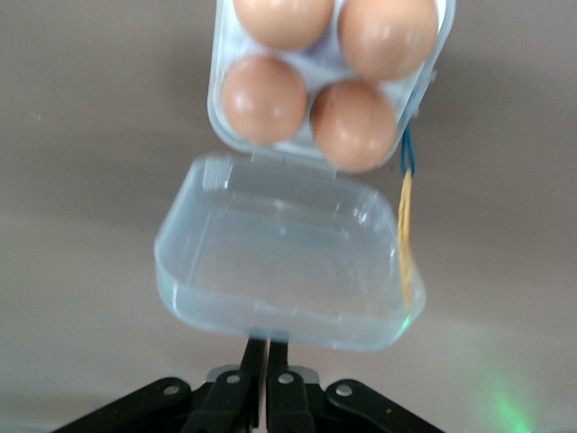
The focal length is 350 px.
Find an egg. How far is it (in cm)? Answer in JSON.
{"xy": [388, 36], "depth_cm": 14.1}
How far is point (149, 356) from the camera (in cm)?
38.1
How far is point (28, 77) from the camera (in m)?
0.199
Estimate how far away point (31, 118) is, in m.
0.214
